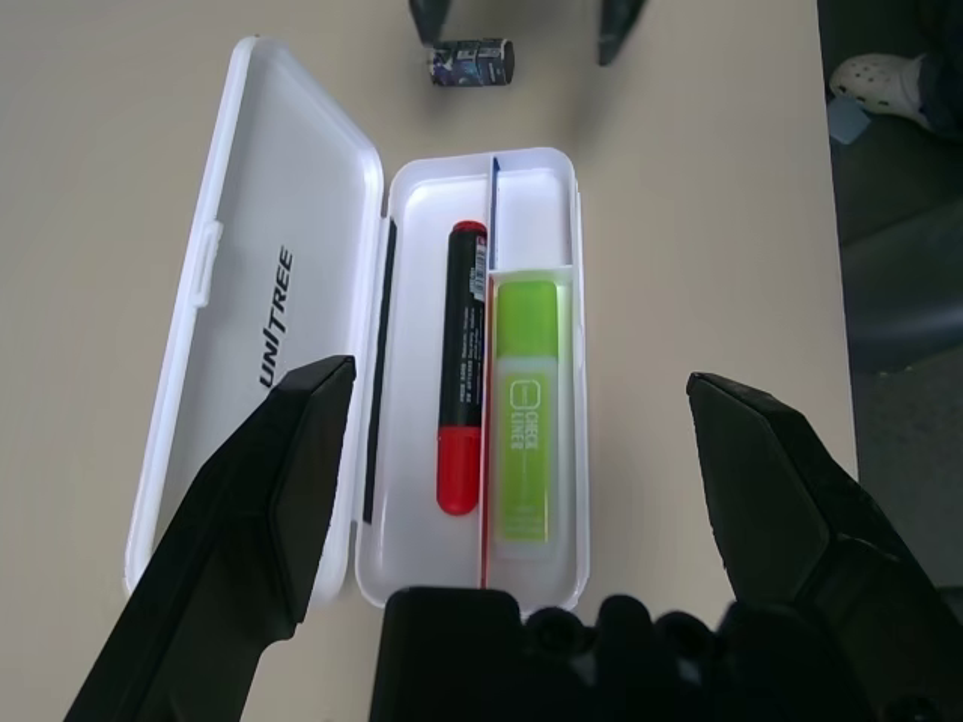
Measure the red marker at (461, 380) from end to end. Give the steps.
Actual span ≈ 12.3 cm
Endpoints: (457, 515), (467, 222)
Apparent span = √((467 − 457)² + (515 − 222)²) = 293 px
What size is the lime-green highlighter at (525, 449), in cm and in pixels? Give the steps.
Actual span ≈ 11.0 cm
Endpoints: (525, 282), (525, 558)
Apparent span = 558 − 282 = 276 px
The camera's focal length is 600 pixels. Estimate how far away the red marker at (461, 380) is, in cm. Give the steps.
Depth = focal length × actual span / apparent span = 600 × 12.3 / 293 = 25.2 cm
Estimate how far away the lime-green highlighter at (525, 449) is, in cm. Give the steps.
Depth = focal length × actual span / apparent span = 600 × 11.0 / 276 = 23.9 cm
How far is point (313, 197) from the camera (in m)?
0.238
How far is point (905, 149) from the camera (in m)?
1.001
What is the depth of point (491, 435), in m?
0.231
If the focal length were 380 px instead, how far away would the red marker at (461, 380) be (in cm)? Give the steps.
Depth = focal length × actual span / apparent span = 380 × 12.3 / 293 = 16.0 cm
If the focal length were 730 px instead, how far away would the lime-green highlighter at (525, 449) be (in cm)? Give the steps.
Depth = focal length × actual span / apparent span = 730 × 11.0 / 276 = 29.1 cm
